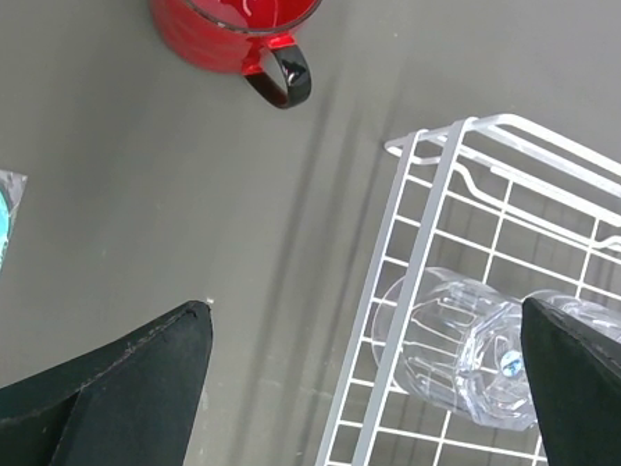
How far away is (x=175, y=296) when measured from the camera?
13.36 inches

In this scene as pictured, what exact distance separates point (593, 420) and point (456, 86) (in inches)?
13.54

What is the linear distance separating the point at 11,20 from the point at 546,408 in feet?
1.088

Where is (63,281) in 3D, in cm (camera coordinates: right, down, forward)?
(-14.0, 2.8, 32.1)

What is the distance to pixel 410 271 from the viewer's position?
0.933 ft

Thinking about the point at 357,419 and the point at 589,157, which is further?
the point at 357,419

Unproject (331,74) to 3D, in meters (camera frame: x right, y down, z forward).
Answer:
(0.015, -0.108, 0.371)

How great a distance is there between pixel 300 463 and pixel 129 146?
0.230 metres

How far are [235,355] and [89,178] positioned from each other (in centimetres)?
13.7

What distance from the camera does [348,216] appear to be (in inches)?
14.73

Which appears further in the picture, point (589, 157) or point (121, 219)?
point (121, 219)

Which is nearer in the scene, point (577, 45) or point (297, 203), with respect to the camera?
point (297, 203)

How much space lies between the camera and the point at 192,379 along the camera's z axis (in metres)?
0.137

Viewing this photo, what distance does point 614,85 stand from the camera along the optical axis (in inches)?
17.74

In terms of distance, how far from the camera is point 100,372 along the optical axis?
0.321 ft

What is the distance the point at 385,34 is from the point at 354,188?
0.113m

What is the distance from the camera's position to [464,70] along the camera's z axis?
0.403 m

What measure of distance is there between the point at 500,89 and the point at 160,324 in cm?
36.5

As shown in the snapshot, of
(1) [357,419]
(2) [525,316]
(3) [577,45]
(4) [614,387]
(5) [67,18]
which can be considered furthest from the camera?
(3) [577,45]

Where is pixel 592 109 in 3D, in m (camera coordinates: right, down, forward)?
(0.240, -0.106, 0.442)

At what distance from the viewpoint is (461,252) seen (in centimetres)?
40.1

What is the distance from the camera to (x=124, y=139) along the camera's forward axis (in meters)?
0.331

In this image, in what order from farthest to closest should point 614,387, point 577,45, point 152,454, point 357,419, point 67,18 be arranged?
point 577,45, point 357,419, point 67,18, point 152,454, point 614,387
